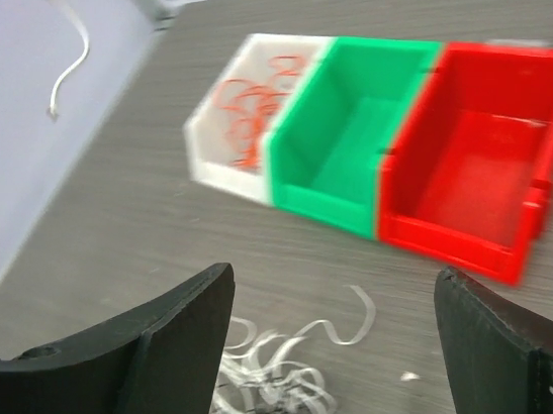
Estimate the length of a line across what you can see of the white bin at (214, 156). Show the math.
Actual size ≈ 18.7 cm
Opposite edges: (218, 189), (276, 34)
Apparent size = √((276 − 218)² + (189 − 34)²) = 165 px
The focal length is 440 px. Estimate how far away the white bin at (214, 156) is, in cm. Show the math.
Depth = focal length × actual size ÷ apparent size = 440 × 18.7 ÷ 165 = 49.9 cm
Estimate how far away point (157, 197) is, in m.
0.56
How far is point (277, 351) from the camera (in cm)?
38.9
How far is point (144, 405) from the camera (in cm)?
8.3
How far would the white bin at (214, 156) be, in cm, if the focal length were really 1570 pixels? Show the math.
Depth = focal length × actual size ÷ apparent size = 1570 × 18.7 ÷ 165 = 177.9 cm
